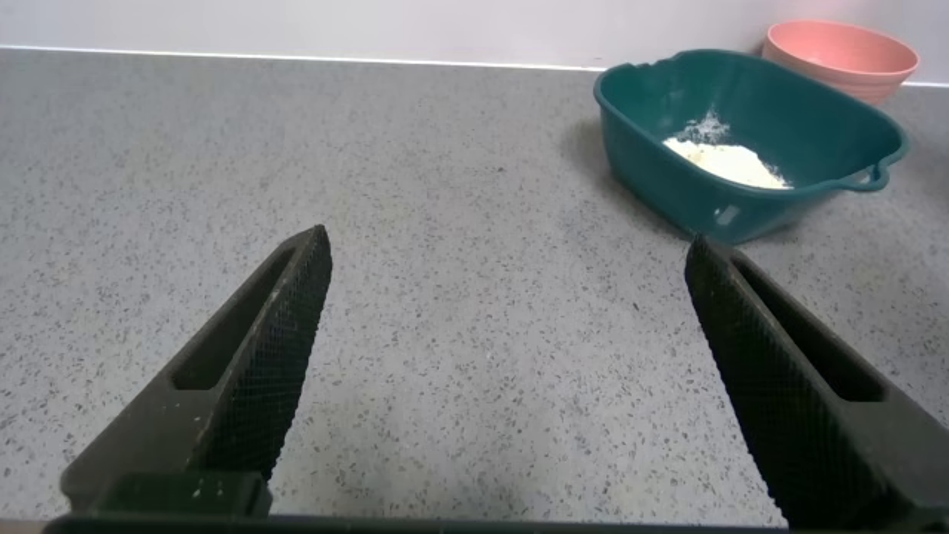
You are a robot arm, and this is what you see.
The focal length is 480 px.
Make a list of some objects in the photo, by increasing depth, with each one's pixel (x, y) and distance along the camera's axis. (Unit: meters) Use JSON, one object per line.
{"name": "teal plastic bowl", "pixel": [823, 141], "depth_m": 0.417}
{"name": "white powder", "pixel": [699, 141], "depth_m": 0.485}
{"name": "pink bowl", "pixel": [869, 66], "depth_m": 0.531}

